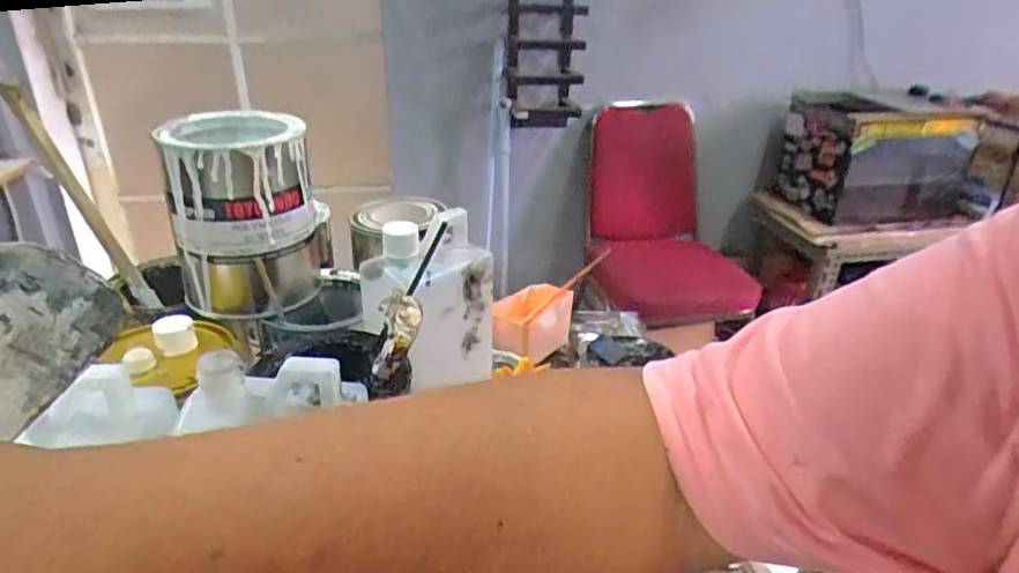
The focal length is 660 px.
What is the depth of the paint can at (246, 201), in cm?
53.7
